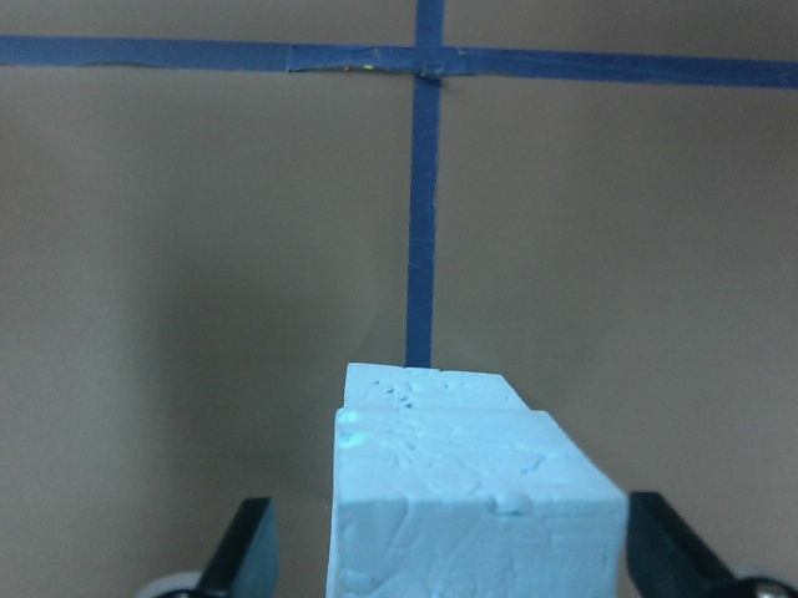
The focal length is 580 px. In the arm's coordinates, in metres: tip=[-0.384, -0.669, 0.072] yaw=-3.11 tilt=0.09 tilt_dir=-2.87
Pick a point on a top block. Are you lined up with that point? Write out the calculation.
Top block: pixel (473, 497)
Where the gripper would land: (447, 508)
Gap right in the image ≈ 0.002 m
Gap up in the image ≈ 0.016 m
Image right, in the arm's axes = (cos(yaw), sin(yaw)) = (cos(-3.11), sin(-3.11)) = (-1.000, -0.032)
Image up, in the arm's axes = (-sin(yaw), cos(yaw)) = (0.032, -1.000)
Move = gap right × image right + gap up × image up = 0.002 × (-1.000, -0.032) + 0.016 × (0.032, -1.000) = (-0.001, -0.016) m
New position = tip + move = (-0.384, -0.669) + (-0.001, -0.016) = (-0.385, -0.685) m
Distance to move = √((-0.001)² + (-0.016)²) = 0.016 m
Lined up (within 0.02 m)? 0.016 < 0.02, so yes
